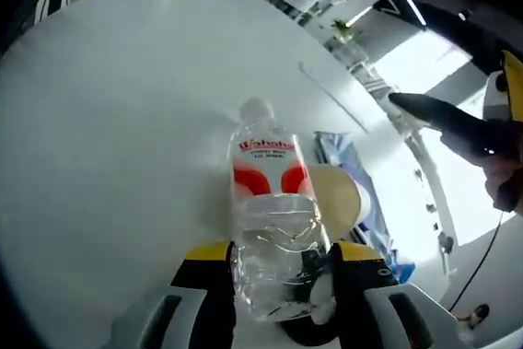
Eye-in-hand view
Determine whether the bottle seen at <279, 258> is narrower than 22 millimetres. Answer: No
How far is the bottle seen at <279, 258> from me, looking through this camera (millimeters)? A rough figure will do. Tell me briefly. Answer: About 93 millimetres.
